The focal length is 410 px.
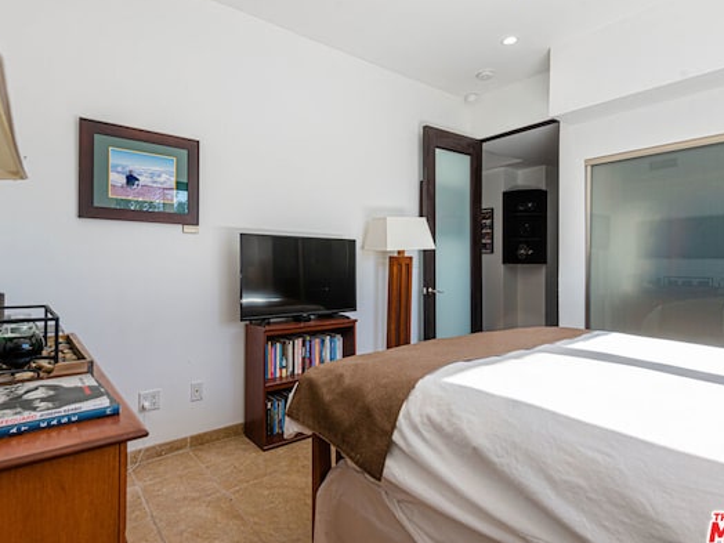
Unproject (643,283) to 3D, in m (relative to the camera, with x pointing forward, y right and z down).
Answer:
(3.11, 1.99, 0.09)

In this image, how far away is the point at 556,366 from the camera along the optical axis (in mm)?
1402

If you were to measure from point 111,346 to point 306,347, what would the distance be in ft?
3.87

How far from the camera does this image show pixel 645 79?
9.09 ft

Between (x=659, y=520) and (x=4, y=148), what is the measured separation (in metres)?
1.17

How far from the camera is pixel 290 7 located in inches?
104

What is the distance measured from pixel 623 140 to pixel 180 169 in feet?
10.2

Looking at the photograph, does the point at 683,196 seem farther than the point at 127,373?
Yes

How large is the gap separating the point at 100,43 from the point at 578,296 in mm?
3694

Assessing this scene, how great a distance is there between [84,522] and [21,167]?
0.64 m

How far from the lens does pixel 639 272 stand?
3126mm

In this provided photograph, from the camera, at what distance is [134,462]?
227 cm

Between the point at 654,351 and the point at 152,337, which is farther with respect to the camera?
the point at 152,337

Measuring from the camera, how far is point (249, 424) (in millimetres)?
2675

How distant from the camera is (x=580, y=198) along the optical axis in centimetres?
339

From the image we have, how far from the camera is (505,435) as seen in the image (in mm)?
977

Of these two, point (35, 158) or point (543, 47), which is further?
point (543, 47)

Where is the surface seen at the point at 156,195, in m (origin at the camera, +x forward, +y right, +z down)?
(2.33, -1.21, -0.45)

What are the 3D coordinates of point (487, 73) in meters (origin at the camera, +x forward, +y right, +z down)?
(3.64, 1.07, -1.72)

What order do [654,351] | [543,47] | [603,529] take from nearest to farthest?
[603,529], [654,351], [543,47]

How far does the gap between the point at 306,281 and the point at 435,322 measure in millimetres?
1507

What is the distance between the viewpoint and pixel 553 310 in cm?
588

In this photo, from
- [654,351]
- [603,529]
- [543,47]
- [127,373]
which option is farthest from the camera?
[543,47]
